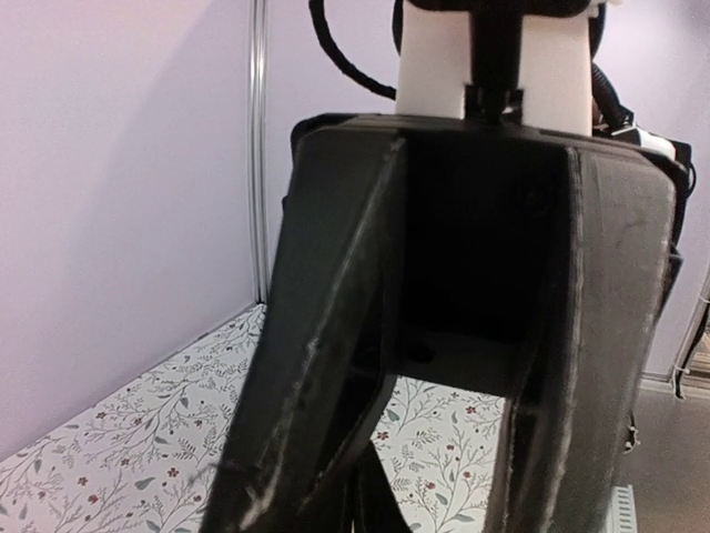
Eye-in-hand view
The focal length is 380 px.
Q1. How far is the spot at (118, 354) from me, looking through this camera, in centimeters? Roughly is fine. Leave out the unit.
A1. 60

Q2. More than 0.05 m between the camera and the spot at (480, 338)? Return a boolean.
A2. true

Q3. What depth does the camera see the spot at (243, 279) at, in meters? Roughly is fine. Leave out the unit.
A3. 0.91

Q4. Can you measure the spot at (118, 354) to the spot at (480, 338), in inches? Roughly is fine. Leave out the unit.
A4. 28

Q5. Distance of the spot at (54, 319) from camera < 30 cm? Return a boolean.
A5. false

